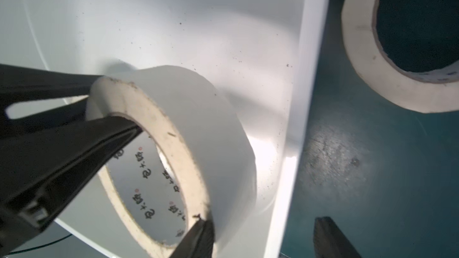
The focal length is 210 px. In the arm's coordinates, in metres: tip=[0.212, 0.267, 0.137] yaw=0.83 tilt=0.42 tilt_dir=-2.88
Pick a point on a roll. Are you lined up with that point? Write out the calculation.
Roll: at (432, 89)
Going straight down, the gripper lands at: (280, 189)
Gap right in the image ≈ 0.085 m
Gap up in the image ≈ 0.056 m
Image right, in the arm's axes = (cos(yaw), sin(yaw)) = (cos(0.83), sin(0.83)) = (0.675, 0.738)
Image up, in the arm's axes = (-sin(yaw), cos(yaw)) = (-0.738, 0.675)
Move = gap right × image right + gap up × image up = 0.085 × (0.675, 0.738) + 0.056 × (-0.738, 0.675) = (0.016, 0.101) m
Goal = tip + move = (0.212, 0.267) + (0.016, 0.101) = (0.228, 0.368) m
Length of the move = √(0.016² + 0.101²) = 0.102 m
Lined up (within 0.02 m)? 0.102 ≥ 0.02, so no
